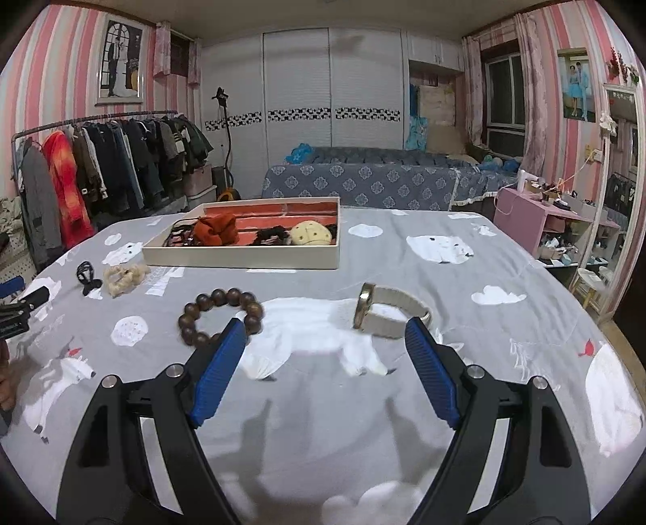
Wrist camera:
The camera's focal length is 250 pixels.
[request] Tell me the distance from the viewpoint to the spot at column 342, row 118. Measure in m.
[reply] 3.03 meters.
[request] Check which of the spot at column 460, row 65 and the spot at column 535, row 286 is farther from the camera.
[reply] The spot at column 460, row 65 is further.
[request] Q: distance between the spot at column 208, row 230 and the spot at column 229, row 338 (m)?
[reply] Roughly 0.31 meters in a straight line.
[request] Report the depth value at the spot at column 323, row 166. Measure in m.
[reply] 1.47 meters or so.
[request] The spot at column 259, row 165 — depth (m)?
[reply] It's about 3.36 meters away.
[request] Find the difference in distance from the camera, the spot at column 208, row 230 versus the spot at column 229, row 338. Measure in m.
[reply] Approximately 0.27 meters.
